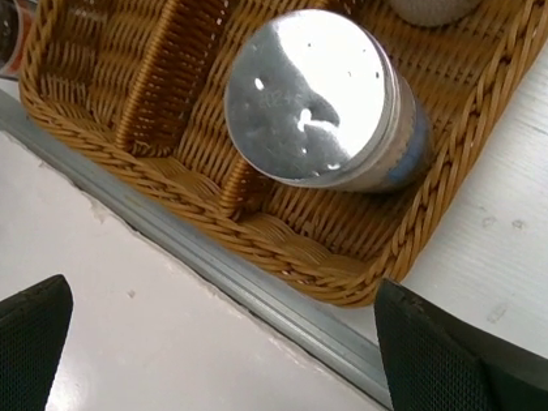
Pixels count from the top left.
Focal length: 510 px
The camera is separated from the spot at <56, 159> by 421 mm.
The nearer to the camera, of the spot at <432, 347> and the spot at <287, 56>, is the spot at <432, 347>.
Of the spot at <95, 273> and the spot at <538, 290>, the more remote from the camera is the spot at <95, 273>.
Going straight from the spot at <240, 158> to the spot at <287, 56> covers 117 mm.
Going straight from the spot at <538, 290> to the spot at <432, 347> covers 215 mm.
In terms of distance to the camera, between the spot at <389, 345> and the spot at <240, 158> the larger belongs to the spot at <240, 158>.
